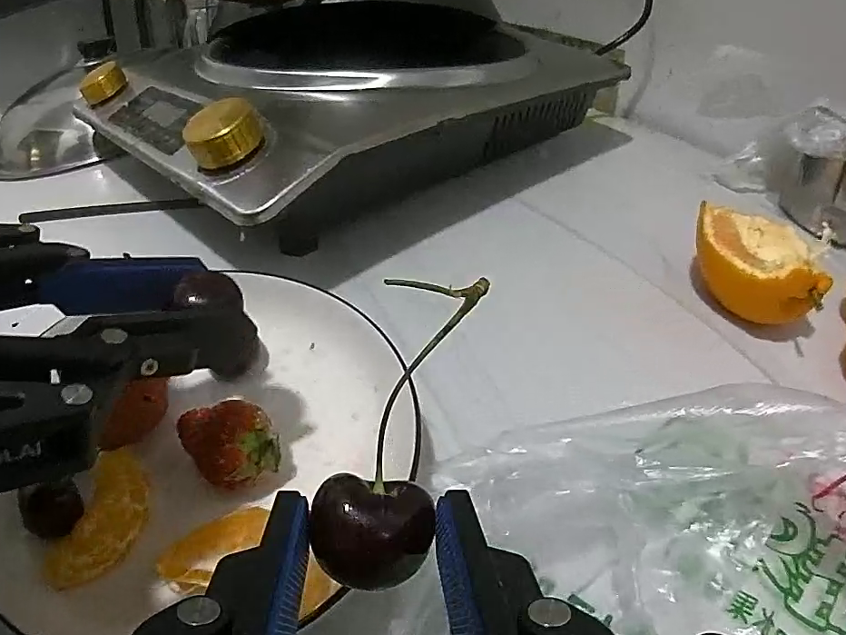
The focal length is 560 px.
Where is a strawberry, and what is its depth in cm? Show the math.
Location: (230, 444)
Opposite edges: (214, 404), (249, 486)
Size in the image = sqrt((249 - 214)**2 + (486 - 404)**2) = 89 px
True size ~ 3.1 cm
Distance from the camera = focal length * true size / size in the image = 560 * 3.1 / 89 = 19.5 cm
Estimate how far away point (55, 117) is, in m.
0.49
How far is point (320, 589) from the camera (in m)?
0.14
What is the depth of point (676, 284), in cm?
30.5
